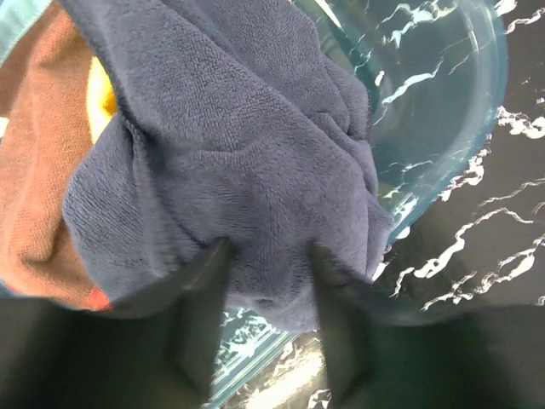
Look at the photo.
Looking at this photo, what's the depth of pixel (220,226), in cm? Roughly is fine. Maybe 13 cm.
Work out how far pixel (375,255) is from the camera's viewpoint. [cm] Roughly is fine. Roughly 17 cm.
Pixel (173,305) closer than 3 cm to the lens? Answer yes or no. No.
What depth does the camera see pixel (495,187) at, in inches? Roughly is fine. 12 in or so.
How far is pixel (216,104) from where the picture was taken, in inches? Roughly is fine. Looks like 5 in.
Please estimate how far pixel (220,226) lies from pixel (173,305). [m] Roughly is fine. About 0.06 m.
